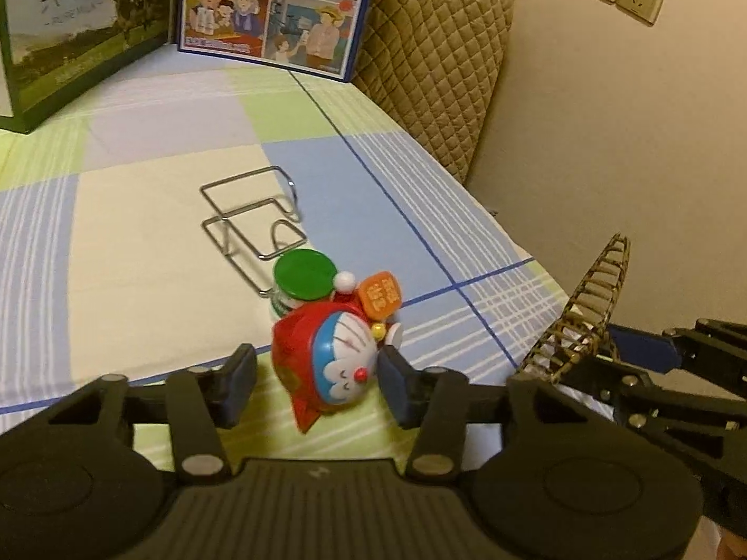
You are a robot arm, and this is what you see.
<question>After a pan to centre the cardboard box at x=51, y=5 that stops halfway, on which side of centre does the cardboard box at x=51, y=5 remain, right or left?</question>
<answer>left</answer>
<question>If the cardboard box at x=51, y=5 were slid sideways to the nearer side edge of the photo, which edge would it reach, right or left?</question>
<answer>left</answer>
